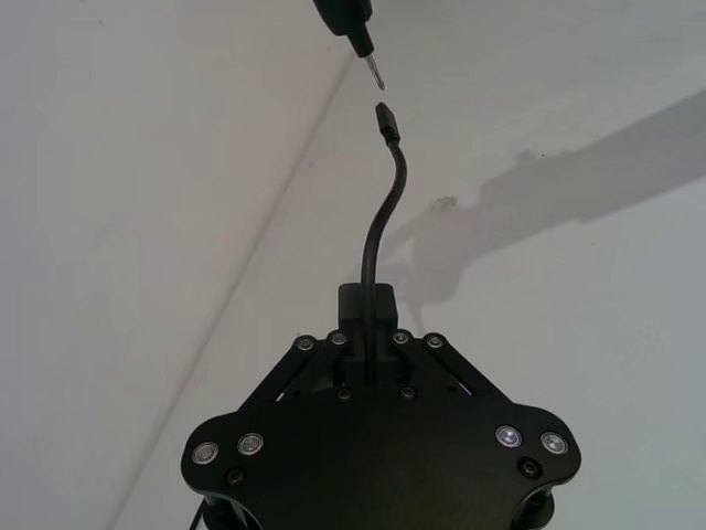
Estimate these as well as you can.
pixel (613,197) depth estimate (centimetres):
28
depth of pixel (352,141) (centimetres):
47
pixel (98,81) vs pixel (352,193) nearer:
pixel (98,81)
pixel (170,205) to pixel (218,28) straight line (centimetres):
17
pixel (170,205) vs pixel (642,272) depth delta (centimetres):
12
